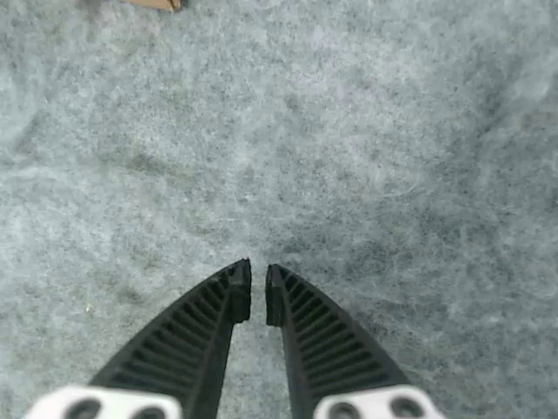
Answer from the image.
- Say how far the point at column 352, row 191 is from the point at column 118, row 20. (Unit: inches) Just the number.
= 4.5
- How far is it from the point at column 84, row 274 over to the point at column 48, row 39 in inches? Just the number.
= 3.7
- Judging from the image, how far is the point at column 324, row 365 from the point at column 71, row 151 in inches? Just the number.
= 4.9
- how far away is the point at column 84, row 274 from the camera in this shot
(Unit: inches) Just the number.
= 5.7
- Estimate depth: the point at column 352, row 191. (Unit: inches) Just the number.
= 5.6
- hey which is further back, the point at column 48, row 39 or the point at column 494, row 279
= point at column 48, row 39
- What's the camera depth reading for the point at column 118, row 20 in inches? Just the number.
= 6.1
